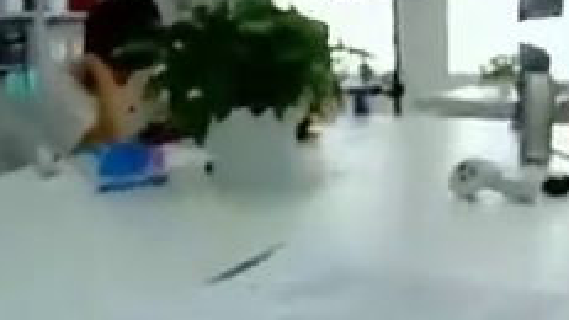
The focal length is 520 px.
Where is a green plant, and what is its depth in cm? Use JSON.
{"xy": [252, 55], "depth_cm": 72.9}
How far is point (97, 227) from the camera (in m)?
0.643
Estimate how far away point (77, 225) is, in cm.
65.6
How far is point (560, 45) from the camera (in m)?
4.557
